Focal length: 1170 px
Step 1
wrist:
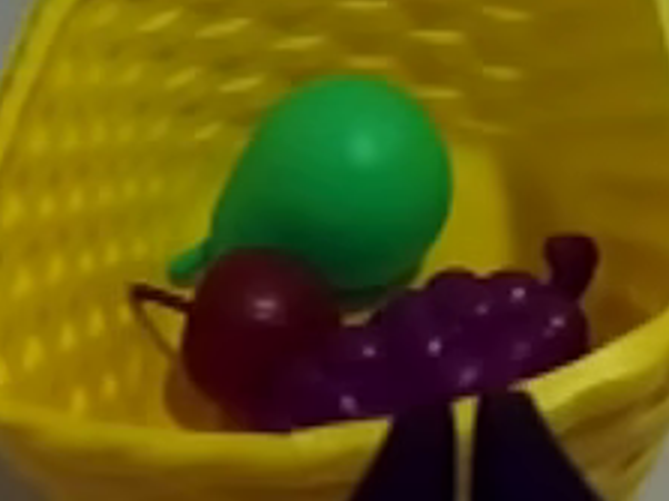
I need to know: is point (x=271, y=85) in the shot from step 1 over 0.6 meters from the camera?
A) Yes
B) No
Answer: B)
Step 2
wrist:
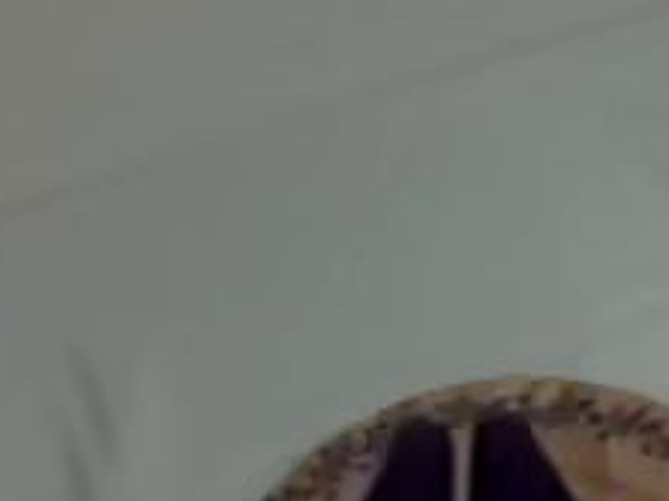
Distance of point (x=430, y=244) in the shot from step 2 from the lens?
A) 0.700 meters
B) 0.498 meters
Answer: A)
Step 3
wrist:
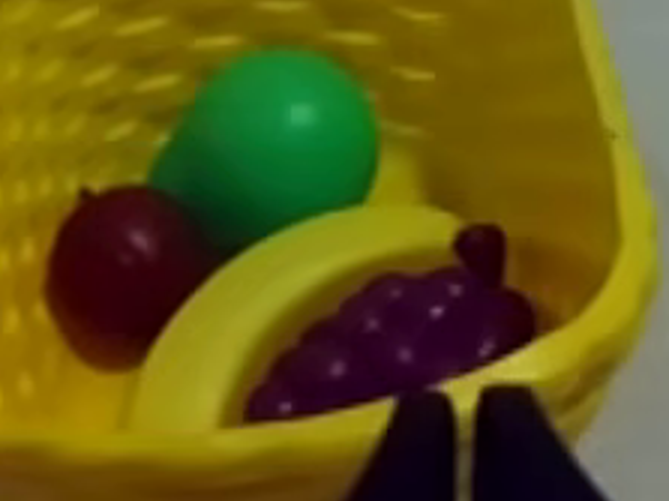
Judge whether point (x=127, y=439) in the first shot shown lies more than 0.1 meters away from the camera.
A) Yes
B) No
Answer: A)
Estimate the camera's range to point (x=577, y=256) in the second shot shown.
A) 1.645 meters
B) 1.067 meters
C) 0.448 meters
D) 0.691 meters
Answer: D)
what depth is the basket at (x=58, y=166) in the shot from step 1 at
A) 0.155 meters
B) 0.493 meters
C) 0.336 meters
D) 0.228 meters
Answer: C)
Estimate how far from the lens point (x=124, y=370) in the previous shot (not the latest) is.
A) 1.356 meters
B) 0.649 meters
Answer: B)
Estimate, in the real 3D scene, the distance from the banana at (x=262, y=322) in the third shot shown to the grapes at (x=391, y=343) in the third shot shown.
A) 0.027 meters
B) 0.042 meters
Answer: B)
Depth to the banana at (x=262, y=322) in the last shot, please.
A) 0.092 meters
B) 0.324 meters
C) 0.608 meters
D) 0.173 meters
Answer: B)
